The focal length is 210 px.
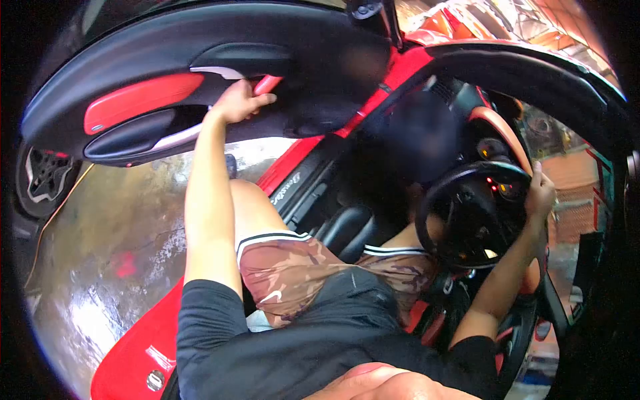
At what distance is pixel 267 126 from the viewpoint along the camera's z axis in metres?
0.536

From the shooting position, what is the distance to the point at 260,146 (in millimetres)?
1429

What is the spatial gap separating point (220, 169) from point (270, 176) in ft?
1.435

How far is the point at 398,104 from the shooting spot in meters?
0.629

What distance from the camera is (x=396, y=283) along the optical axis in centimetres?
53.7

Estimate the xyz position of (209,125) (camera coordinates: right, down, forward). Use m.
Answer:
(-0.210, -0.140, 0.305)

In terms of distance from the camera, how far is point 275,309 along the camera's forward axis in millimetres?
411

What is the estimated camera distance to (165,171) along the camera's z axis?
80.4cm

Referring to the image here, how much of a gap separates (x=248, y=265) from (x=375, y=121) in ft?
2.242

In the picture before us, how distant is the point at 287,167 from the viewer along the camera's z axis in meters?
0.765

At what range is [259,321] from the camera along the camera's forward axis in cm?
39.9

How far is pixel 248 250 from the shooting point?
17.45 inches

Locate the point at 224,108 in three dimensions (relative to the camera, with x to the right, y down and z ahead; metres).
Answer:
(-0.190, -0.176, 0.316)

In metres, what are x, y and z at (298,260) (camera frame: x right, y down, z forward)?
(-0.068, 0.136, 0.479)
